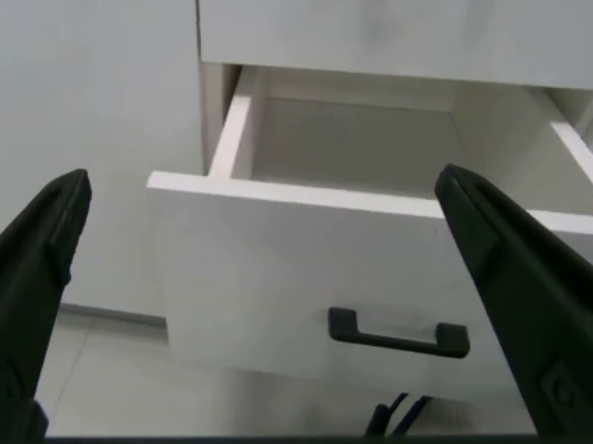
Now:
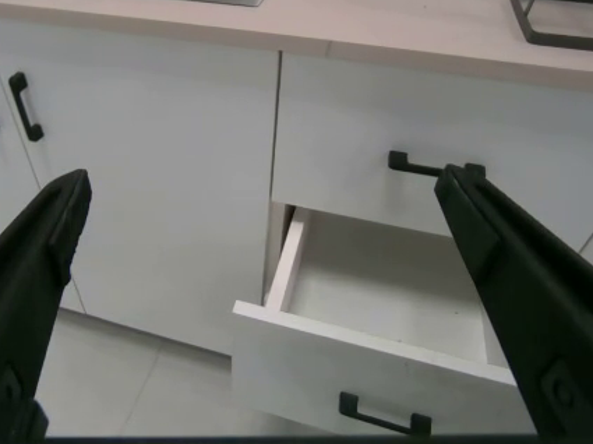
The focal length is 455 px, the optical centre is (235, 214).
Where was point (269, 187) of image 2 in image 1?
[197, 42]
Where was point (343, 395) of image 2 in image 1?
[334, 312]
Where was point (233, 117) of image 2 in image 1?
out of view
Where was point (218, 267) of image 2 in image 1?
[143, 186]
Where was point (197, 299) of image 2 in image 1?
[123, 241]
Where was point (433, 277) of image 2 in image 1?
[423, 175]
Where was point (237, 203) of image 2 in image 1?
[155, 73]
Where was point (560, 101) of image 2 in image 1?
out of view
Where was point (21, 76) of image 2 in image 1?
out of view
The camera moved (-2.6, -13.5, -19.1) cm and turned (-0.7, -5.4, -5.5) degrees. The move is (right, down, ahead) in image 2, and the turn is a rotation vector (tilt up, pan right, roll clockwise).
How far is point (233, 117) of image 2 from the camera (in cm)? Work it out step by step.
In image 1: out of view, so can't triangulate
Depth: about 55.4 cm
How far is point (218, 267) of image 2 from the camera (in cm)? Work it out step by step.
In image 1: (143, 186)
Lens distortion: small
Without the rotation = (143, 186) rotated by (0.7, 5.4, 5.5) degrees = (190, 174)
Disparity in y = 174 - 267 = -93 px
Pixels from centre = 174 - 214 = -40 px
Depth = (focal length * move down - pixels from centre * move ahead) / disparity = (455 * (-13.5) - (-40) * (-19.1)) / (-93) = (-6142.5 - 764) / (-93) = -6906.5 / (-93) = 74.3 cm
